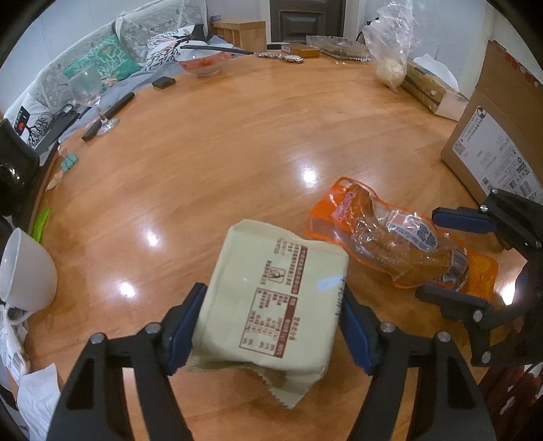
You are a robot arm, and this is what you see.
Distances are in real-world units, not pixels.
range the spot at (308, 266) to the spot at (358, 346) ... 46 mm
the spot at (358, 346) depth estimate ... 71 mm
measured depth of the spot at (436, 204) ... 167 mm
the spot at (308, 266) camera range ... 100 mm
the spot at (98, 308) camera range ... 122 mm
closer one (the spot at (212, 92), the spot at (232, 121)) ... the spot at (232, 121)
depth of the spot at (315, 98) ... 266 mm
